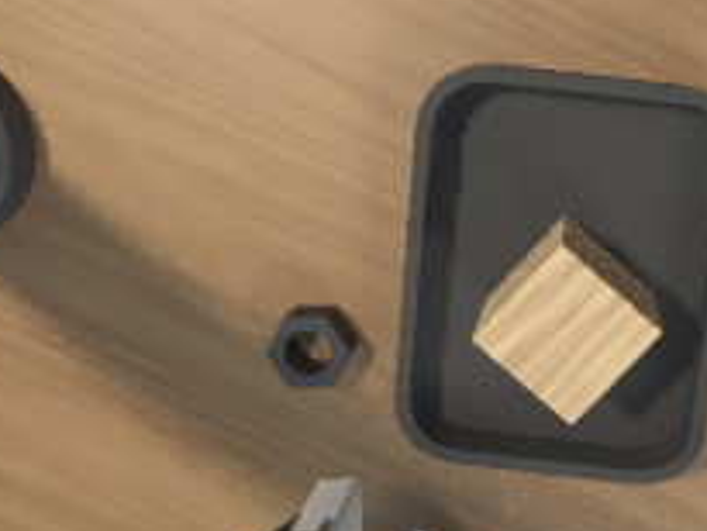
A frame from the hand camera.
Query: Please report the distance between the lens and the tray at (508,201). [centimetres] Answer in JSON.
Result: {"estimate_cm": 34.6}
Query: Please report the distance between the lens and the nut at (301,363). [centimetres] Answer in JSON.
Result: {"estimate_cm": 38.6}
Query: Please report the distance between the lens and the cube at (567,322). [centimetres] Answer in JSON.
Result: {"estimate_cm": 30.0}
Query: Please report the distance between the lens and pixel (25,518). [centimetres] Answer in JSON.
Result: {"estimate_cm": 45.6}
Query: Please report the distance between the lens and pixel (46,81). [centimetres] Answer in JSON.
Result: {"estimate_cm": 39.1}
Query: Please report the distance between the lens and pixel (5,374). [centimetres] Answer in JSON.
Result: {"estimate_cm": 43.7}
